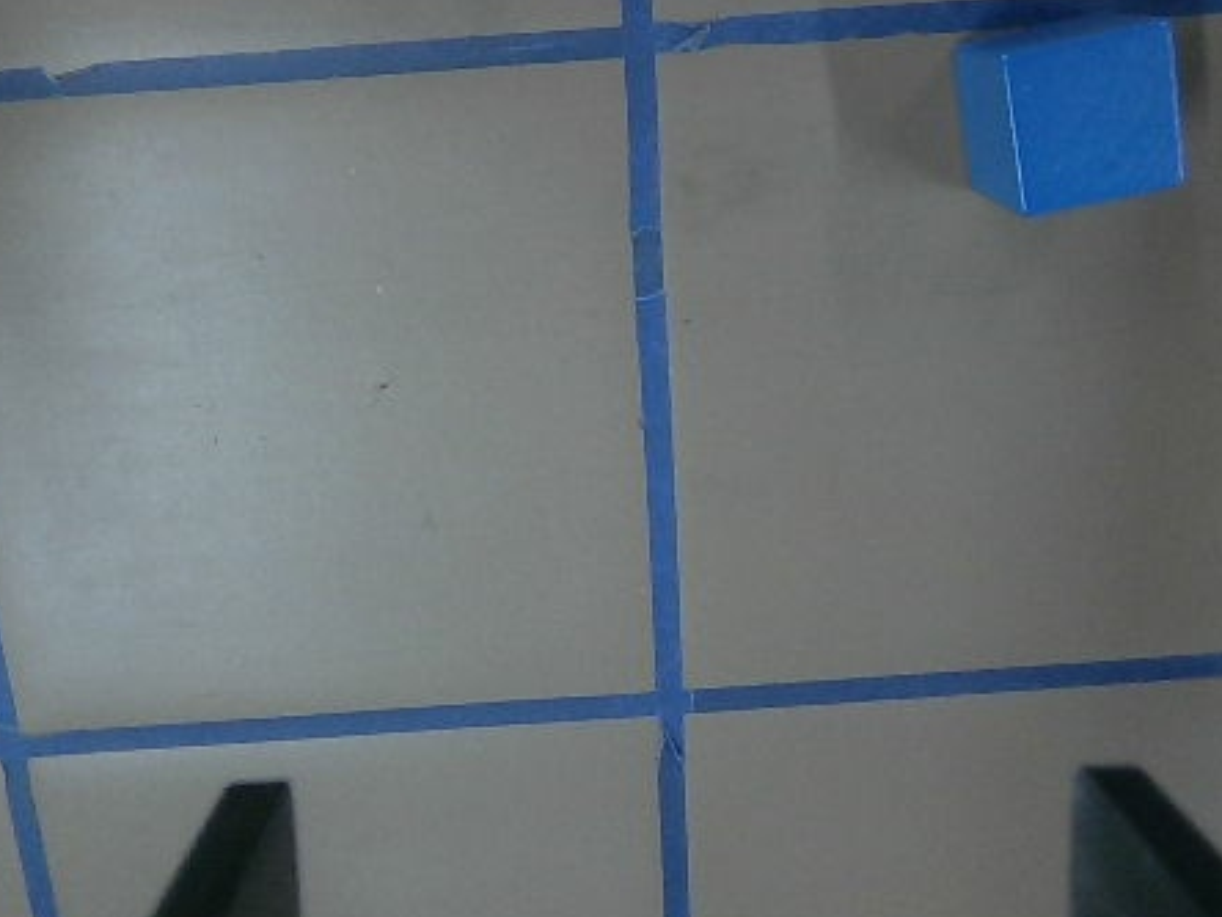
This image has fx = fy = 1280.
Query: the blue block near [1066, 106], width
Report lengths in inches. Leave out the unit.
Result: 2.4
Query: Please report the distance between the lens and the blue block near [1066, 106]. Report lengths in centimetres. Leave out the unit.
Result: 36.6
